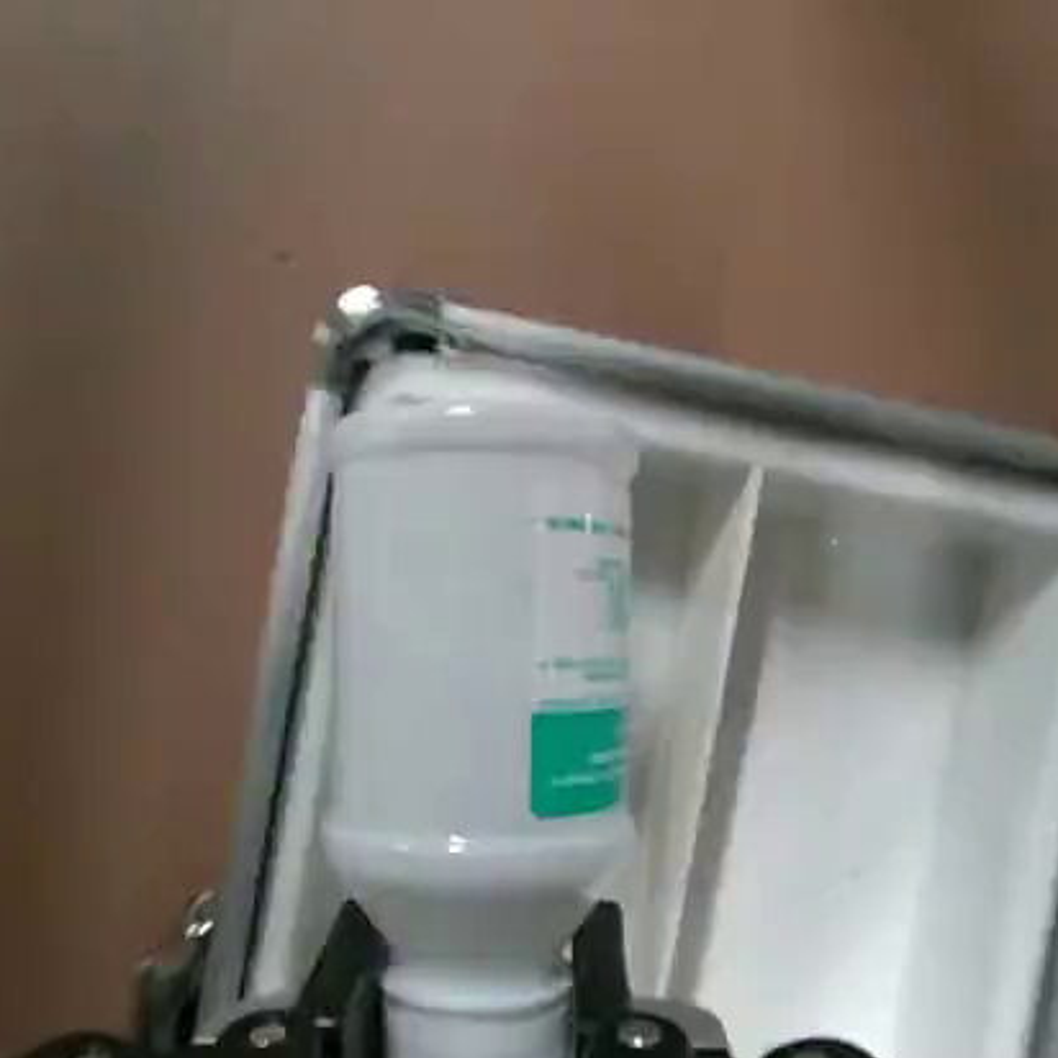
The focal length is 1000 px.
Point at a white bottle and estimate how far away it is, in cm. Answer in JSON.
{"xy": [476, 820], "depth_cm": 12.9}
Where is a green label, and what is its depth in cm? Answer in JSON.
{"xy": [579, 743], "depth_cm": 13.4}
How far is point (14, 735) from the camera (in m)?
0.274
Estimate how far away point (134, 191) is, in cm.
27.1
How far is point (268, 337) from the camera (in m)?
0.276
